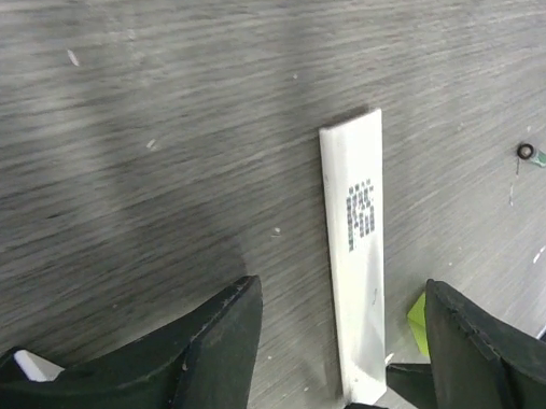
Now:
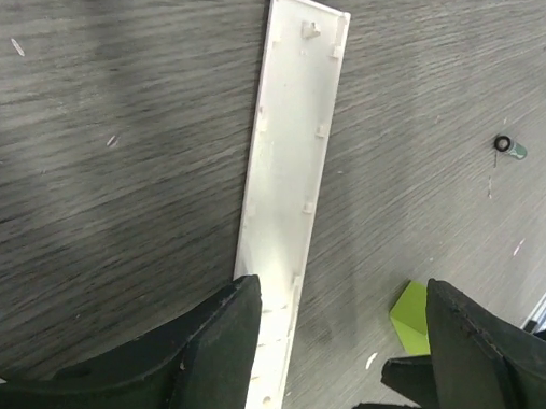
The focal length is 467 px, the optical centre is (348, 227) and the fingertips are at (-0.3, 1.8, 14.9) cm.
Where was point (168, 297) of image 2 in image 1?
[197, 291]
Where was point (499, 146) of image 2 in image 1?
[521, 154]
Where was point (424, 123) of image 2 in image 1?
[448, 130]
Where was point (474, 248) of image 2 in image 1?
[493, 254]
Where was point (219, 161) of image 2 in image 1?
[249, 165]
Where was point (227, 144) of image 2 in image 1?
[258, 148]
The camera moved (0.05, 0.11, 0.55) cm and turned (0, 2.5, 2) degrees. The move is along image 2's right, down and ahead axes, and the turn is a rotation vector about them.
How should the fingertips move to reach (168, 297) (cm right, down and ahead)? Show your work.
Same point in image 1: (197, 291)
Lens distortion: small
With the camera's turn undone = (197, 291) rotated by (0, -2.5, -2) degrees = (177, 298)
Parallax in x = 177 - 168 = 9 px, too small to triangulate
Estimated depth ≈ 13.2 cm
Right of the camera = (x - centre x) * depth / focal length = (168 - 348) * 13.2 / 467 = -5.1 cm
Down from the camera = (y - centre y) * depth / focal length = (297 - 227) * 13.2 / 467 = 2.0 cm
Offset = (right, down, depth) - fingertips = (-5.1, 2.0, 13.2) - (-0.3, 1.8, 14.9) = (-4.8, 0.2, -1.7) cm
Is that point where the fingertips would close? maybe
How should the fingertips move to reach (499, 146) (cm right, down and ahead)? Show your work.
Same point in image 1: (521, 154)
Lens distortion: small
With the camera's turn undone = (521, 154) rotated by (0, -2.5, -2) degrees = (496, 150)
Parallax in y = 150 - 146 = 4 px, too small to triangulate
Estimated depth ≈ 29.5 cm
Right of the camera = (x - centre x) * depth / focal length = (499 - 348) * 29.5 / 467 = 9.5 cm
Down from the camera = (y - centre y) * depth / focal length = (146 - 227) * 29.5 / 467 = -5.1 cm
Offset = (right, down, depth) - fingertips = (9.5, -5.1, 29.5) - (-0.3, 1.8, 14.9) = (9.8, -6.9, 14.6) cm
Is that point where the fingertips would close? no
